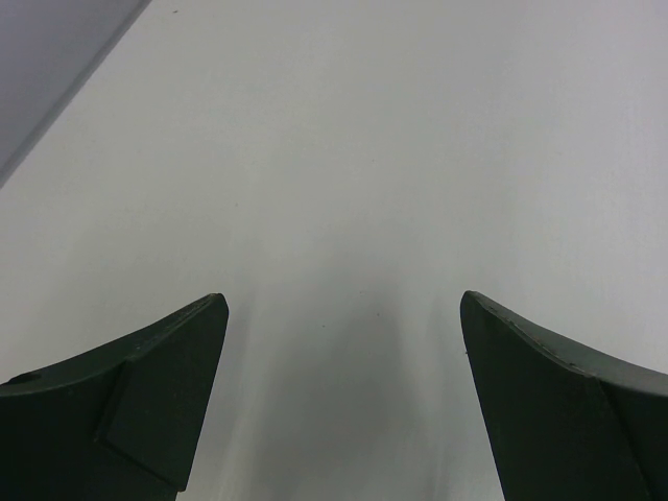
Query: Which one's nearer, the spot at pixel <183, 484> or the spot at pixel <461, 64>?
Result: The closer one is the spot at pixel <183, 484>.
Query: Quick one: the spot at pixel <84, 254> or the spot at pixel <105, 82>, which is farther out from the camera?
Result: The spot at pixel <105, 82>, it's more distant.
Query: Estimate depth: the spot at pixel <199, 193>.
Result: It's about 23.0cm away.
